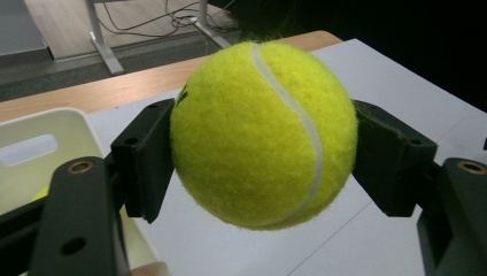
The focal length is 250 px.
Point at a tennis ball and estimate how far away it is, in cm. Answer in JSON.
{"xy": [264, 120], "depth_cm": 7.3}
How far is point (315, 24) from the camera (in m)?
1.536
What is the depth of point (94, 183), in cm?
6.7
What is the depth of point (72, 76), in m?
1.437
